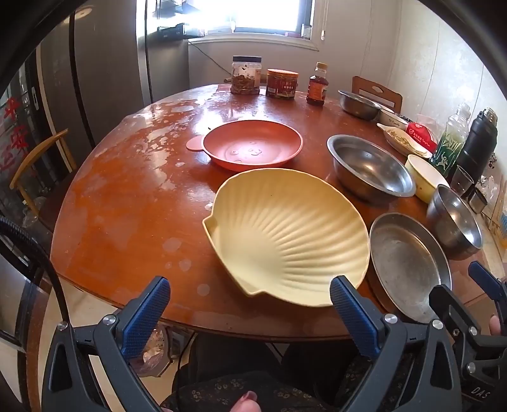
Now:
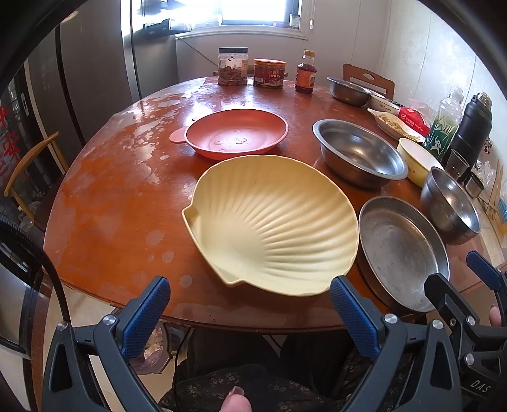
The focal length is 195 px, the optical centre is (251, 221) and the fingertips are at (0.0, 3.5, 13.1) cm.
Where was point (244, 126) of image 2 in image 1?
[259, 138]
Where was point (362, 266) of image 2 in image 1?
[372, 279]
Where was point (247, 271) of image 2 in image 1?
[266, 282]
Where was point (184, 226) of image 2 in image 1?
[204, 236]
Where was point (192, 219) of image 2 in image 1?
[211, 229]
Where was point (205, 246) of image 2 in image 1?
[225, 257]
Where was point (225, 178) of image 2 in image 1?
[244, 189]
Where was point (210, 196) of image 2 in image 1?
[228, 207]
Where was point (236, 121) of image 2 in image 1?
[252, 133]
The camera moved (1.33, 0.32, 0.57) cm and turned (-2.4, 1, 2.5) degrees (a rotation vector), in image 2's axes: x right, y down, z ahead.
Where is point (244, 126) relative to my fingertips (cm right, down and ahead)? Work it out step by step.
Match in image 1: (259, 138)
Lens distortion: small
Corrected for the turn = (259, 138) rotated by (2.4, -1, -2.5) degrees = (252, 128)
Parallax in x = 252 - 244 = 8 px, too small to triangulate
Estimated depth: about 29.1 cm
Right of the camera: about -1.2 cm
Down from the camera: about -15.4 cm
Offset = (right, down, depth) - fingertips = (-1.2, -15.4, 29.1) - (0.0, 3.5, 13.1) = (-1.2, -18.9, 16.0) cm
Is that point where the fingertips would close? no
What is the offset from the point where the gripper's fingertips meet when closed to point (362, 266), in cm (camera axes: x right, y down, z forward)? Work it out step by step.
Match in image 1: (372, 279)
Lens distortion: too large to triangulate
Estimated depth: about 14.4 cm
Right of the camera: about 9.5 cm
Down from the camera: about 3.9 cm
Offset = (right, down, depth) - fingertips = (9.5, 3.9, 14.4) - (0.0, 3.5, 13.1) = (9.5, 0.4, 1.3) cm
Is that point where the fingertips would close? no
